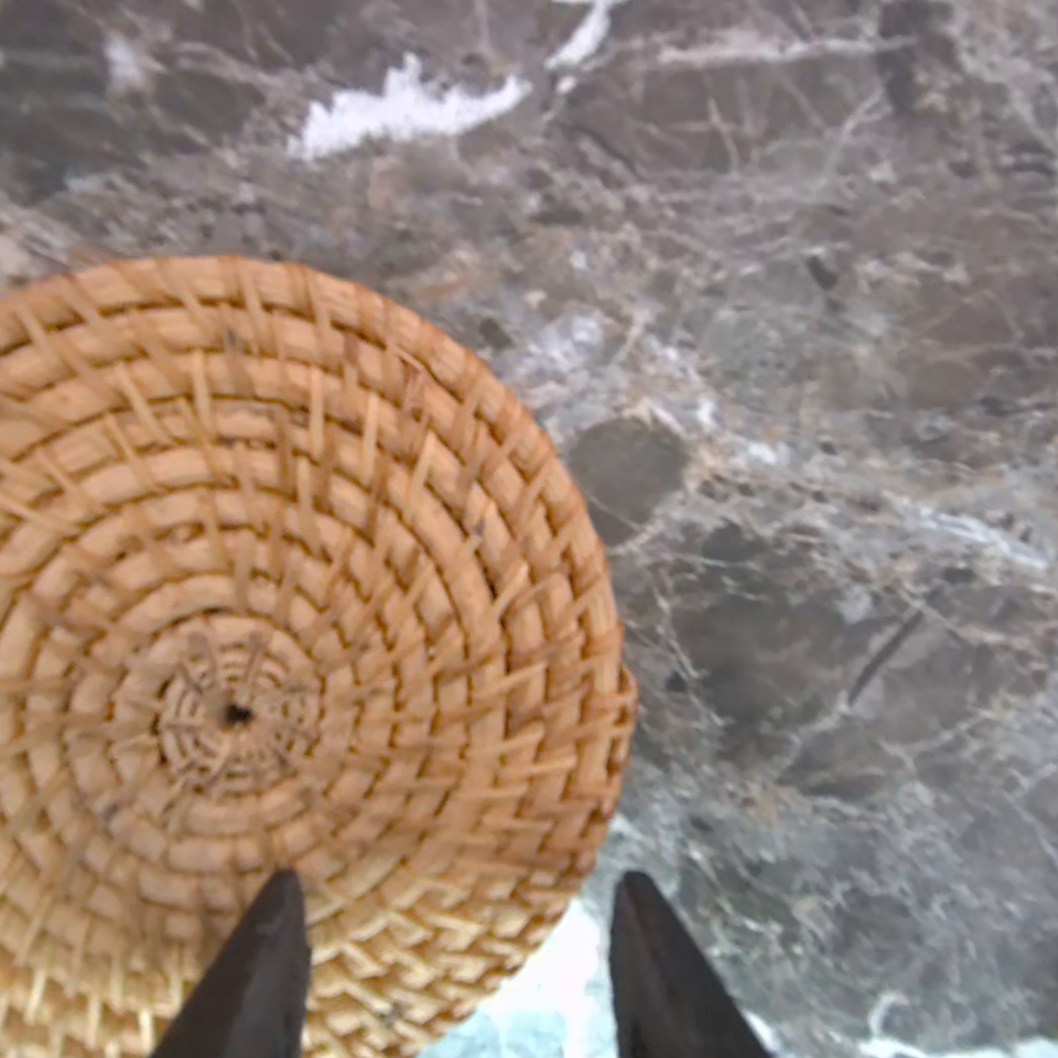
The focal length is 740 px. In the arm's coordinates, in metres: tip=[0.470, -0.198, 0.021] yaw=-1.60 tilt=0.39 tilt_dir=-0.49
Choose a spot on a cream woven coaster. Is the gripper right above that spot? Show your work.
Cream woven coaster: at (198, 692)
Where the gripper would land: (455, 897)
Error right in the picture ≈ -0.031 m
Error up in the picture ≈ 0.027 m
Picture right, in the arm's axes = (cos(yaw), sin(yaw)) = (cos(-1.60), sin(-1.60)) = (-0.029, -1.000)
Picture up, in the arm's axes = (-sin(yaw), cos(yaw)) = (1.000, -0.029)
Move = error right × picture right + error up × picture up = -0.031 × (-0.029, -1.000) + 0.027 × (1.000, -0.029) = (0.028, 0.030) m
Target = tip + move = (0.470, -0.198) + (0.028, 0.030) = (0.498, -0.168) m
Length of the move = √(0.028² + 0.030²) = 0.041 m
Lined up (within 0.02 m)? 0.041 ≥ 0.02, so no
